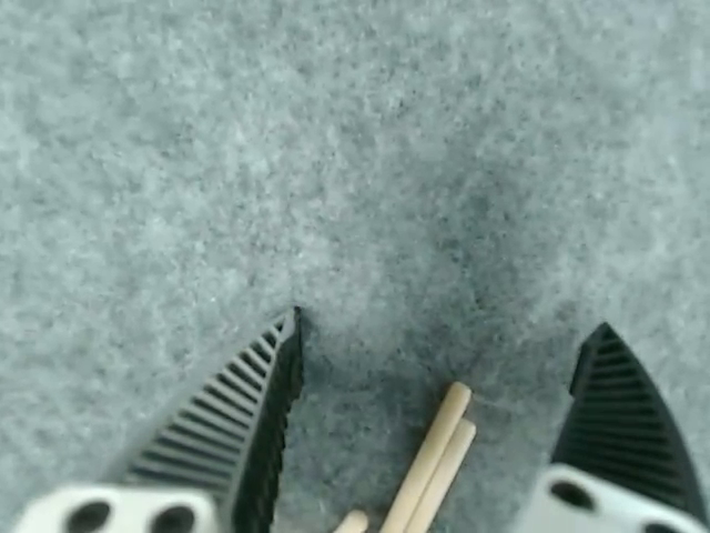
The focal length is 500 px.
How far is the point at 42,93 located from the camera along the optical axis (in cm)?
11.5

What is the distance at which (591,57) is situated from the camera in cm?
13.4

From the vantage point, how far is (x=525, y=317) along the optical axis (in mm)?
145

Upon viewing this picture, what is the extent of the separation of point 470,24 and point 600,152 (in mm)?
50

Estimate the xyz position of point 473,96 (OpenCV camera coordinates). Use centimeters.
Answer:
(3.3, -4.3, 13.1)

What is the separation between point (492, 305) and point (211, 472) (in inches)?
3.55

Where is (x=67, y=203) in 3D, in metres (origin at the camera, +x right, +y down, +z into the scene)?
(-0.066, -0.014, 0.120)

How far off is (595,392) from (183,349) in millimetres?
96

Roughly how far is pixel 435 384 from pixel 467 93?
0.079 metres

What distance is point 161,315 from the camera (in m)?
0.128

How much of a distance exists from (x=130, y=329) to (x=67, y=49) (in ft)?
0.219

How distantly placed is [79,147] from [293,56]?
55mm

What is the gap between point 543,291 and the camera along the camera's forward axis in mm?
144

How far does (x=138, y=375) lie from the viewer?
0.131m

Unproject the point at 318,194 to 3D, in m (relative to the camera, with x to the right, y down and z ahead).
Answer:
(-0.007, -0.017, 0.129)

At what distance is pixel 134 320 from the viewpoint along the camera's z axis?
5.02 inches

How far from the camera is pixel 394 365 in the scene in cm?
14.1

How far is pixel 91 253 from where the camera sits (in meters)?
0.123
